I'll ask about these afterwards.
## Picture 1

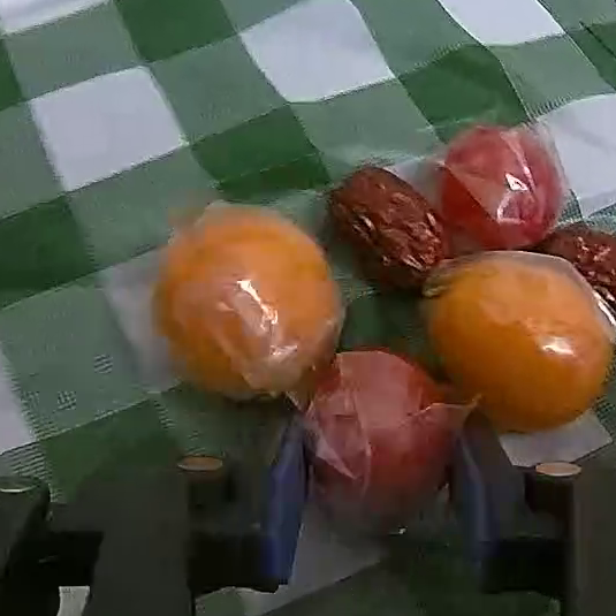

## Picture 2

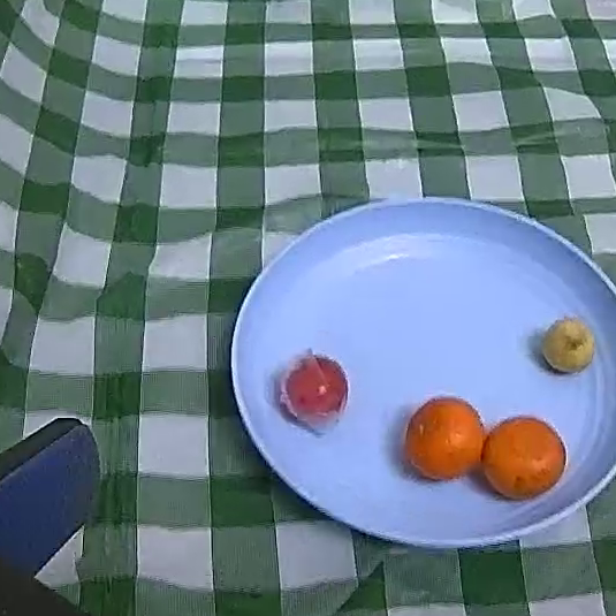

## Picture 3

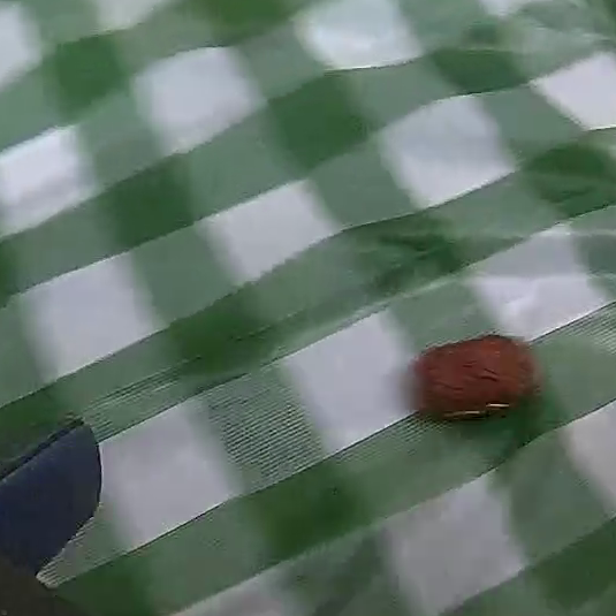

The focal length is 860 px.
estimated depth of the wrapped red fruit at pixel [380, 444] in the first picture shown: 5.5 in.
